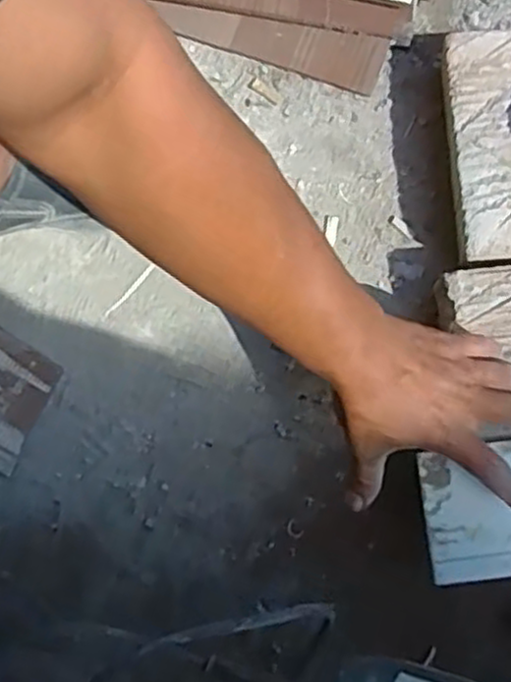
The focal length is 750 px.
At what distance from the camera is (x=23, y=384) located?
645 mm

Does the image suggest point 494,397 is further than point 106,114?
Yes

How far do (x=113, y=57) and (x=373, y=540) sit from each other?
1.484 feet

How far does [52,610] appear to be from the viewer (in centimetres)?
64.0

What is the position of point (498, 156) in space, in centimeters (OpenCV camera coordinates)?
(20.0, -15.1, 57.9)

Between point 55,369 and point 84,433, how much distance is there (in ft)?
0.192

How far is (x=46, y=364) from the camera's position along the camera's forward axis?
656 mm

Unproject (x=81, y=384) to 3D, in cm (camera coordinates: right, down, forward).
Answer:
(-13.8, 3.2, 65.4)

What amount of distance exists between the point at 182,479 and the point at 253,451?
0.197 ft

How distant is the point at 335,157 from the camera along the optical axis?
0.672m

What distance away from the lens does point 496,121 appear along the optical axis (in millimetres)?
582

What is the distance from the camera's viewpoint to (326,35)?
0.659 m

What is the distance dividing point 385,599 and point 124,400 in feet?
0.868

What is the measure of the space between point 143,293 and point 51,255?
8.6cm

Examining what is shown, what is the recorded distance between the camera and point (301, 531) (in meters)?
0.634

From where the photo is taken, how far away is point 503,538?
0.532 m

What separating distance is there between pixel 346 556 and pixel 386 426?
0.592 feet

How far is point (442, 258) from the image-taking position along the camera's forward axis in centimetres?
64.4

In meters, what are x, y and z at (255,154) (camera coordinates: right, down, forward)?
(0.001, -0.092, 0.364)
